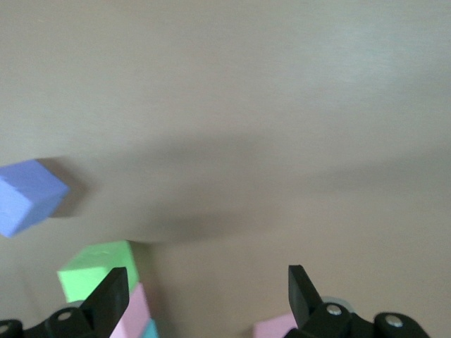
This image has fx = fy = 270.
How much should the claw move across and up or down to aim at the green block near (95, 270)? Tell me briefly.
Shift it 0.129 m left and 0.062 m down.

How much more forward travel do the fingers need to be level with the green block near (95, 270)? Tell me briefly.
0.120 m or so.

